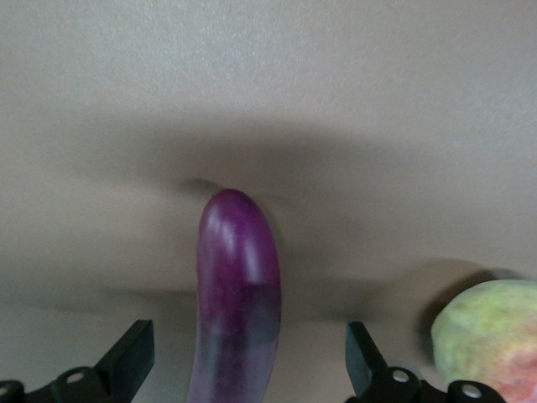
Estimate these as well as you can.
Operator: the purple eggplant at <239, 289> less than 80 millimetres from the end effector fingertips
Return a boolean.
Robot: true
